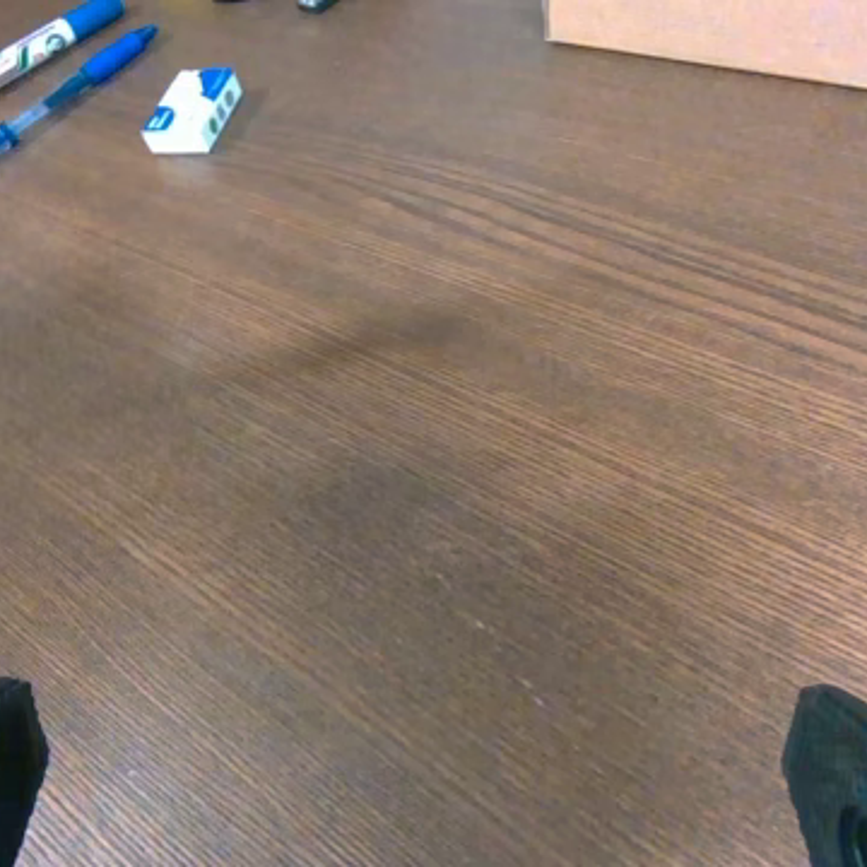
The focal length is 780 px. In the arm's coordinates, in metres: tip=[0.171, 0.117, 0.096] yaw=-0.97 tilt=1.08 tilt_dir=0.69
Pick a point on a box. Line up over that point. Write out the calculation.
Box: pixel (191, 116)
Where the gripper would land: (496, 859)
Error right in the image ~ -0.129 m
Error up in the image ~ 0.320 m
Image right, in the arm's axes = (cos(yaw), sin(yaw)) = (cos(-0.97), sin(-0.97)) = (0.565, -0.825)
Image up, in the arm's axes = (-sin(yaw), cos(yaw)) = (0.825, 0.565)
Move = error right * image right + error up * image up = -0.129 * (0.565, -0.825) + 0.320 * (0.825, 0.565) = (0.191, 0.287) m
New position = tip + move = (0.171, 0.117) + (0.191, 0.287) = (0.362, 0.404) m
Distance to move = sqrt(0.191**2 + 0.287**2) = 0.345 m
Lined up already (within 0.02 m)? 0.345 >= 0.02, so no
